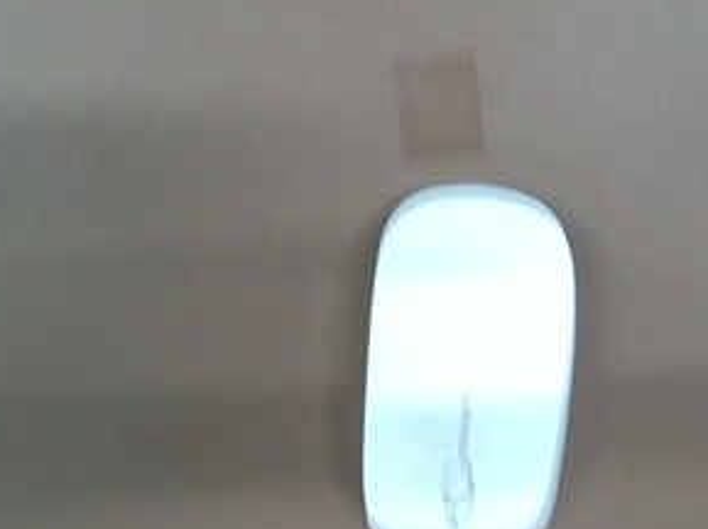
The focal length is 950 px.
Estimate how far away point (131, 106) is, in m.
0.27
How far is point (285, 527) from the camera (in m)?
0.30
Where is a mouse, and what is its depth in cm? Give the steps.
Position in the image: (471, 375)
Endpoints: (367, 370), (572, 380)
Size in the image = √((572 - 367)² + (380 - 370)²) = 205 px
True size ≈ 6.1 cm
Depth = focal length · true size / size in the image = 950 · 6.1 / 205 = 28.3 cm
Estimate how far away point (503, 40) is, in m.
0.27
